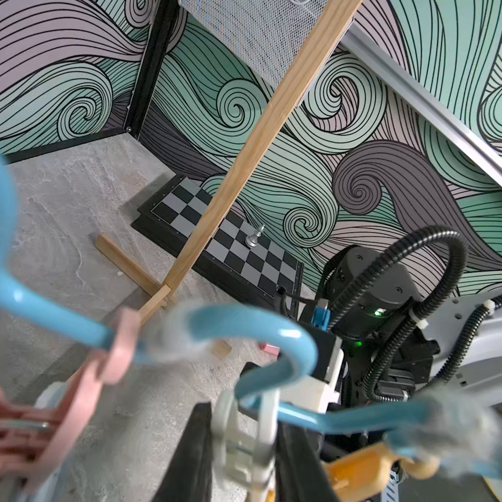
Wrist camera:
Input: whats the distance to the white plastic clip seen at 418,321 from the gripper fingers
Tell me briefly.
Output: The separation between the fingertips and the white plastic clip seen at 418,321 measures 220 mm.
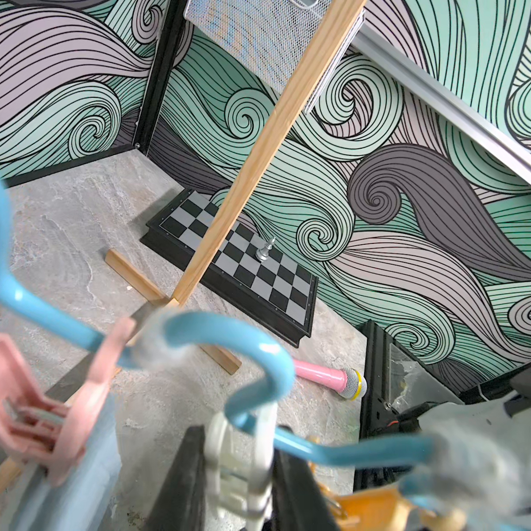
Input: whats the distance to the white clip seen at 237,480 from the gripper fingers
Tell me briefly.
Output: The separation between the fingertips and the white clip seen at 237,480 measures 10 mm.
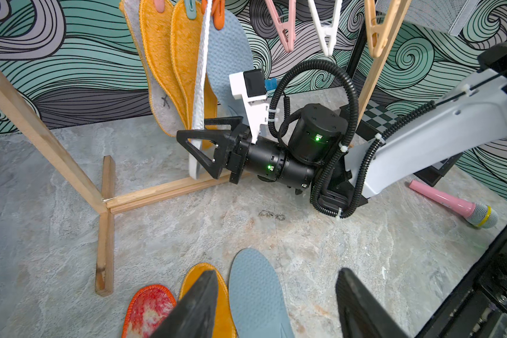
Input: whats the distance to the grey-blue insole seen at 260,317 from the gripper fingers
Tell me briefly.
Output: The separation between the fingertips and the grey-blue insole seen at 260,317 measures 255 mm.
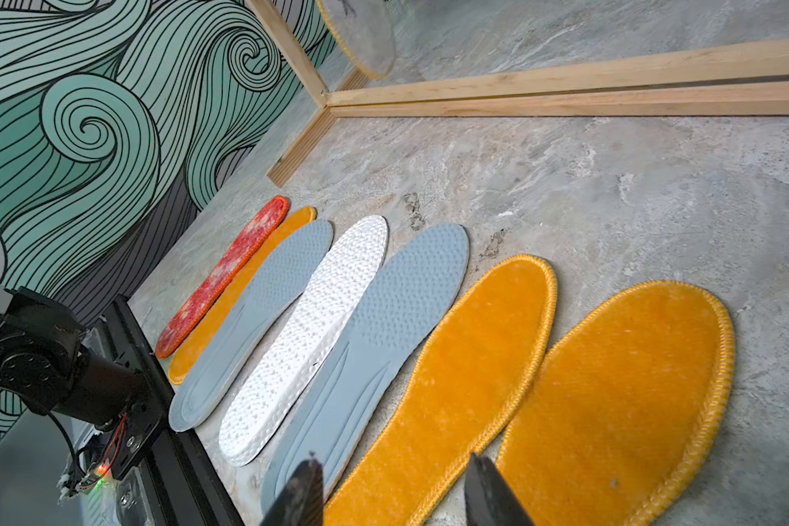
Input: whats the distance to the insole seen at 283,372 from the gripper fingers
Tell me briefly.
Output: The separation between the fingertips and the insole seen at 283,372 measures 254 mm.
